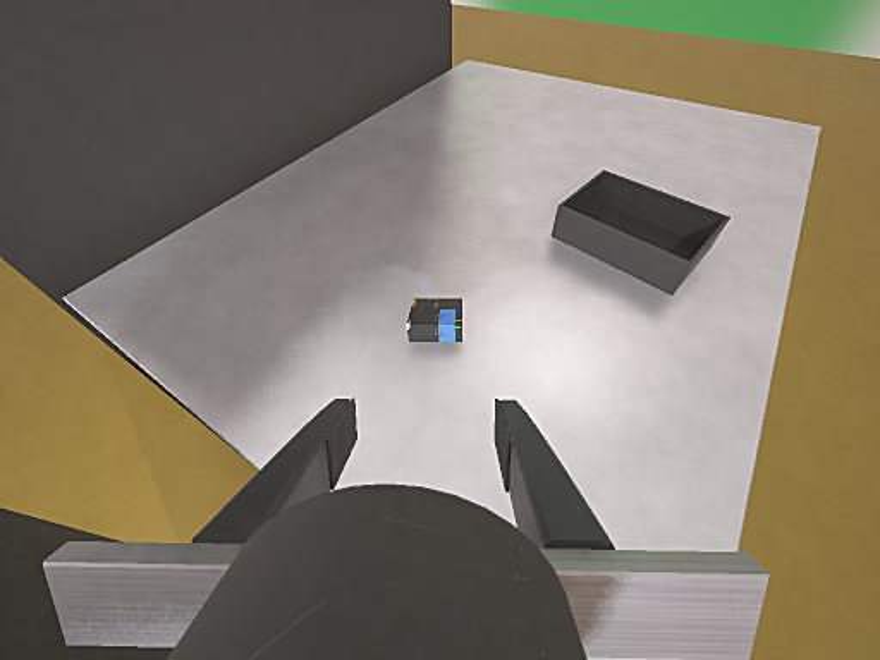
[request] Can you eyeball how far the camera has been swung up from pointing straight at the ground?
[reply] Approximately 38°.
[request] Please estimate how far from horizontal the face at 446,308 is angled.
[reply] Approximately 24°.
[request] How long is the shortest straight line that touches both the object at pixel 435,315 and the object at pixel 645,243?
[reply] Approximately 18.0cm.
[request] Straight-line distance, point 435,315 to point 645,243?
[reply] Approximately 27.3cm.
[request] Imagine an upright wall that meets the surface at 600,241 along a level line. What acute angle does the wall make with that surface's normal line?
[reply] Approximately 90°.
